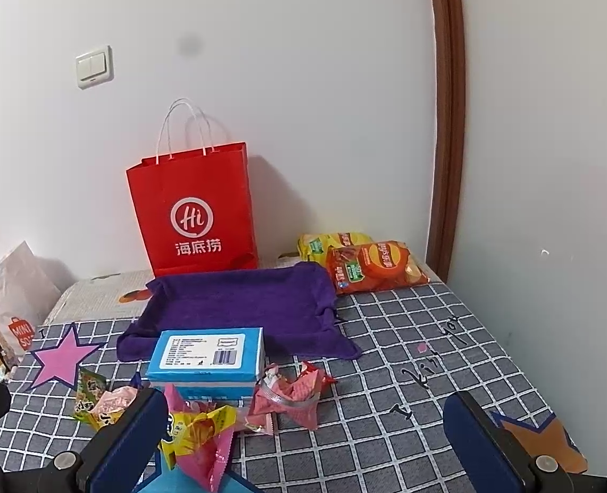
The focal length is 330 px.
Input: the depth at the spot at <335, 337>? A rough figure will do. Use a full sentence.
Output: The depth at the spot at <335, 337> is 47 cm.
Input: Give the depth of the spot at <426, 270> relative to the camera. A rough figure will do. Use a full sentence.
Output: The distance between the lens and the spot at <426, 270> is 70 cm.
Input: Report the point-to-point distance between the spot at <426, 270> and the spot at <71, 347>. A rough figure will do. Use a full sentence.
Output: A straight line from the spot at <426, 270> to the spot at <71, 347> would be 76 cm long.
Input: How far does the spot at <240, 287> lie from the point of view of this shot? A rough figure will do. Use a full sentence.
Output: The camera sees the spot at <240, 287> at a depth of 64 cm.
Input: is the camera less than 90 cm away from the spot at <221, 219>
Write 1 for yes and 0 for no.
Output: 1
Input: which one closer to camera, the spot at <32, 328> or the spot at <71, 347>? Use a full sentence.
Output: Between the spot at <32, 328> and the spot at <71, 347>, the lens is nearest to the spot at <71, 347>.
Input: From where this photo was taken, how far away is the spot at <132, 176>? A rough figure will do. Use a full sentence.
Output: As far as I can tell, the spot at <132, 176> is 55 cm from the camera.
